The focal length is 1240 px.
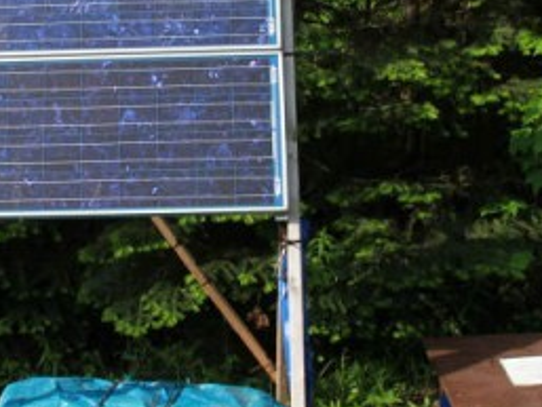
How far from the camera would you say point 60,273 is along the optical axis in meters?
6.42

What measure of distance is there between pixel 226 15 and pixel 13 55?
0.75 meters

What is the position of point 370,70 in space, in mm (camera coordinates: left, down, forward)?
(-472, -634, 5888)

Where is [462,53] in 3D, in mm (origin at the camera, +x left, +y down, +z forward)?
(-930, -727, 5953)

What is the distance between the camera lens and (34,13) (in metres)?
4.43

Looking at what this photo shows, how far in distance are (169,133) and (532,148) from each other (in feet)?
7.51

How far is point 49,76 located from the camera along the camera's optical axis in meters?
4.38

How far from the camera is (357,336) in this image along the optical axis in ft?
20.0

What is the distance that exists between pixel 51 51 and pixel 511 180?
2727mm

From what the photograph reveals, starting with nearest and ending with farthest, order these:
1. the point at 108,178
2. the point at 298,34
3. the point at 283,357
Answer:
the point at 108,178 → the point at 283,357 → the point at 298,34

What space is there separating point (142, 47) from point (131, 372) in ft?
8.02

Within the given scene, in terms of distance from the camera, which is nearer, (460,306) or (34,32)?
(34,32)

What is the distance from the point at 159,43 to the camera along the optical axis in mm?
4345

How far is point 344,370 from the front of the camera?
612 centimetres

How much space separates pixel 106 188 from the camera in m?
4.26

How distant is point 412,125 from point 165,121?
2001mm

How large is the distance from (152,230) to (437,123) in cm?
149

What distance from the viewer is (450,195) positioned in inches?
242

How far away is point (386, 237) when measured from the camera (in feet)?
19.6

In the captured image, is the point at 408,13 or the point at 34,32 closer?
the point at 34,32

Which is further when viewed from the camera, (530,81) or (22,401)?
(530,81)

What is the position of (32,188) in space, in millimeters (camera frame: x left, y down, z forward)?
(802, -50, 4278)

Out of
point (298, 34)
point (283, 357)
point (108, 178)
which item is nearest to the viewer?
point (108, 178)
